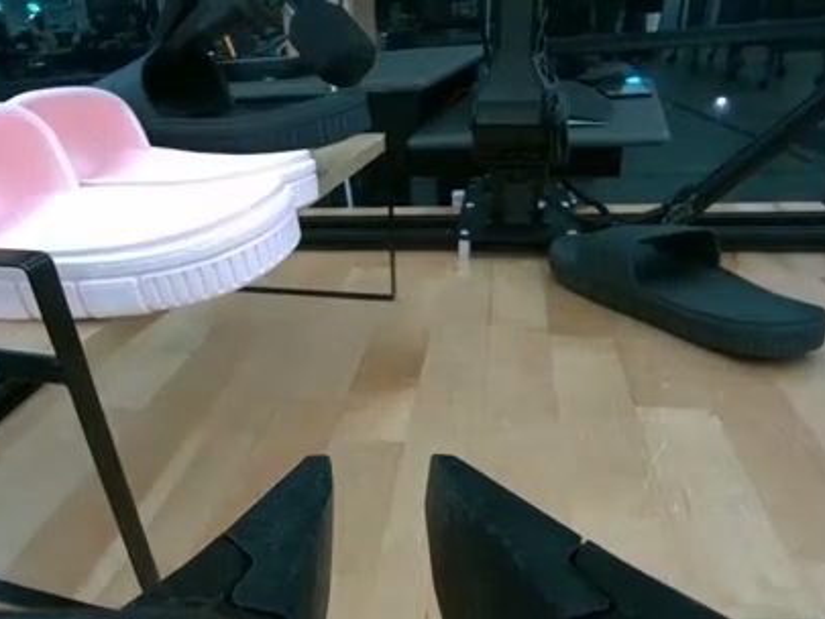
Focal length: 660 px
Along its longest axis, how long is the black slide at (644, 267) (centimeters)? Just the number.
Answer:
22.1
